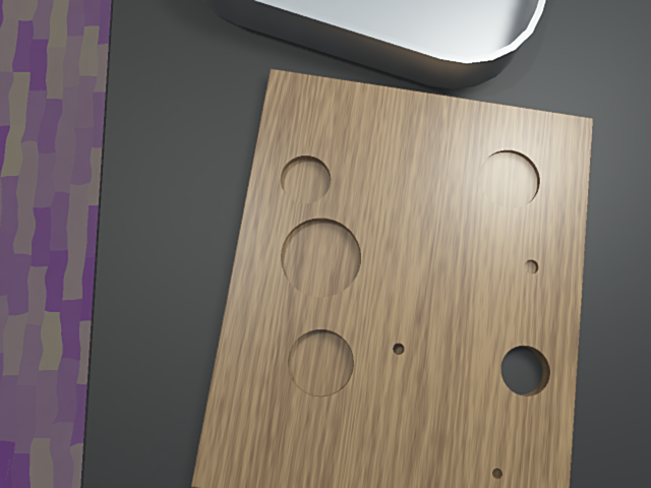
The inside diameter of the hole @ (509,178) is 3.2 centimetres.
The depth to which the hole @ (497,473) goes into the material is 0.5 centimetres.
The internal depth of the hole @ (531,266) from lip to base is 0.3 centimetres.
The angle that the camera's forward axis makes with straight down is 11°.
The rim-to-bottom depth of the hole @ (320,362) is 0.6 centimetres.
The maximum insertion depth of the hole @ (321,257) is 0.6 centimetres.
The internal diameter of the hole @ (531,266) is 0.7 centimetres.
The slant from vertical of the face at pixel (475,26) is 90°.
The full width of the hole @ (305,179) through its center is 2.6 centimetres.
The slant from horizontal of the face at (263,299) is 0°.
